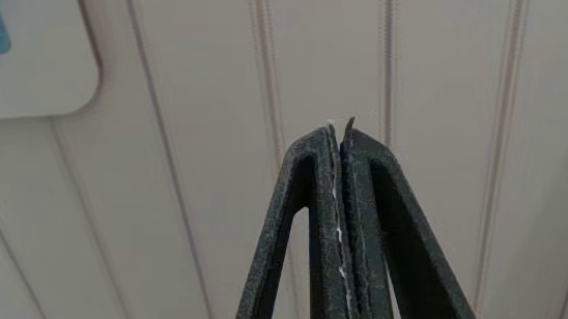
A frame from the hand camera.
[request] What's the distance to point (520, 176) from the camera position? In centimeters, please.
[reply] 77.3 cm
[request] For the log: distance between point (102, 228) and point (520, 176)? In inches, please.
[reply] 20.3 in
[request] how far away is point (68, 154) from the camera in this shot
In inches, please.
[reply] 30.5 in
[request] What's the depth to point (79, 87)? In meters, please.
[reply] 0.695 m
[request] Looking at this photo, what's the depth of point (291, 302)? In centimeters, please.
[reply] 92.9 cm
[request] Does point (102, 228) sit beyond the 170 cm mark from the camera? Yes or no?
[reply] No
